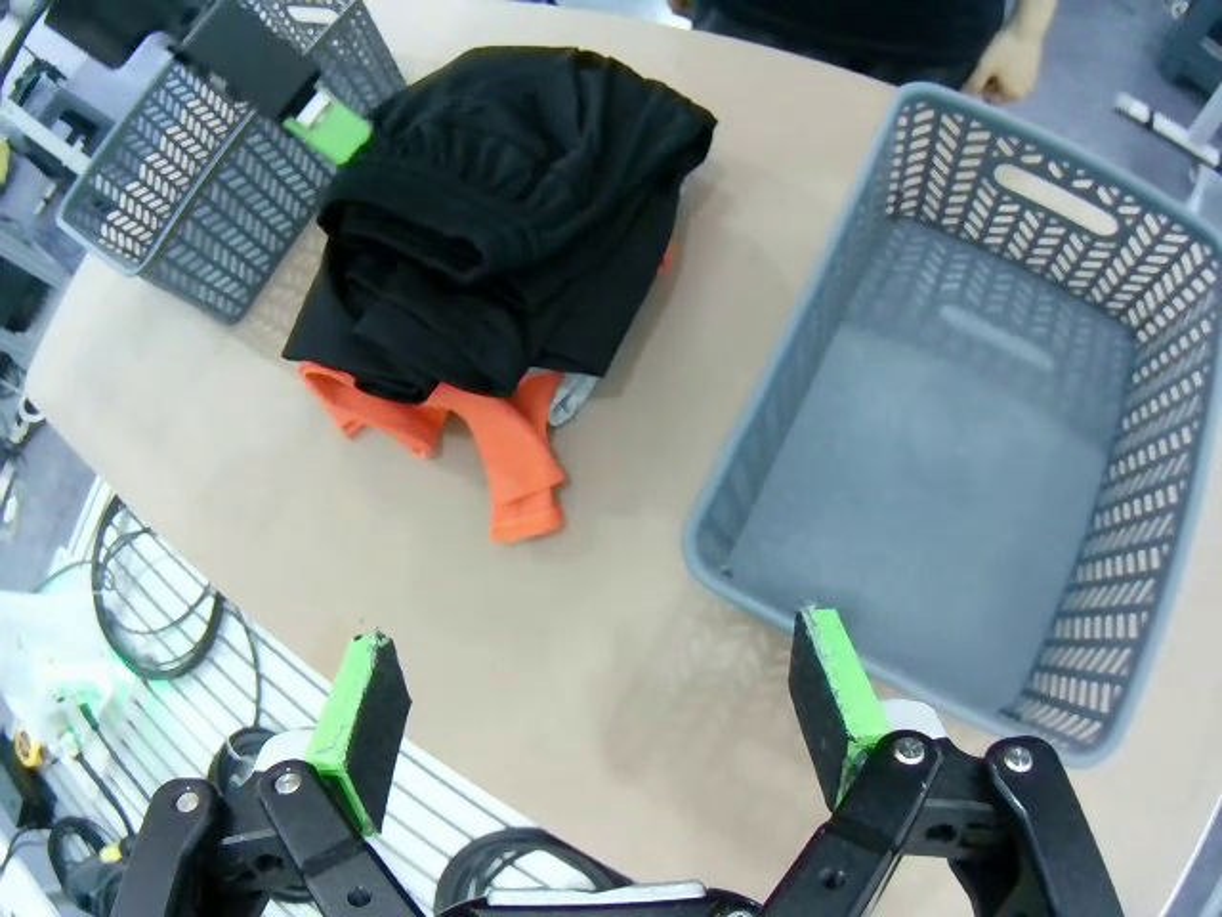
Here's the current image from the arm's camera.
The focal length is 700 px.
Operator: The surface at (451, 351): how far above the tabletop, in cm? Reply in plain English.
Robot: It's 9.5 centimeters up.
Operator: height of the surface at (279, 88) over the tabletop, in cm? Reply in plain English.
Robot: Its height is 26.5 centimeters.
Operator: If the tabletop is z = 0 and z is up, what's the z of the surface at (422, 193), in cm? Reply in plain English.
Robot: It's 14.4 centimeters up.
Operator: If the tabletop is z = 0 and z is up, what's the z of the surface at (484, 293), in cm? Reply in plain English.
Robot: It's 9.2 centimeters up.
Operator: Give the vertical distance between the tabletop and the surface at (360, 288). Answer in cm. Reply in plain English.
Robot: It's 11.0 centimeters up.
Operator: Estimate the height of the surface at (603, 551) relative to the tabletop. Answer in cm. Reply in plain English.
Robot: Its height is 0.0 centimeters.
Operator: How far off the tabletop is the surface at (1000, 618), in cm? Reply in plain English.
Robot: Its height is 0.0 centimeters.
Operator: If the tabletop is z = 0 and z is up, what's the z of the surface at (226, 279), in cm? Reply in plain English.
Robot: It's 4.2 centimeters up.
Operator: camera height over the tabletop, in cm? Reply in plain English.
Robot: The camera is at 41.6 centimeters.
